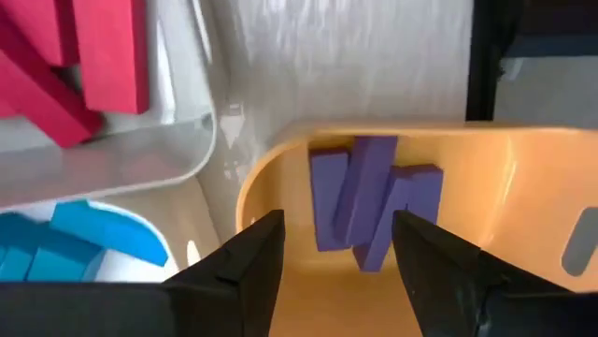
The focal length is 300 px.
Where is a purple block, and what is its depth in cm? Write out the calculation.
Location: (372, 155)
Edges: (344, 183), (384, 193)
Size in the image = √((384 - 344)² + (193 - 183)²) = 41 px
True size ≈ 2.8 cm
Depth = focal length × true size / size in the image = 300 × 2.8 / 41 = 20.5 cm
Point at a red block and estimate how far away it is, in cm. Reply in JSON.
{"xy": [108, 19], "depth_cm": 14.8}
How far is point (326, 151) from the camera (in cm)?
20.1
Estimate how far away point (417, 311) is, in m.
0.085
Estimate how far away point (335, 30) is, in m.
0.179
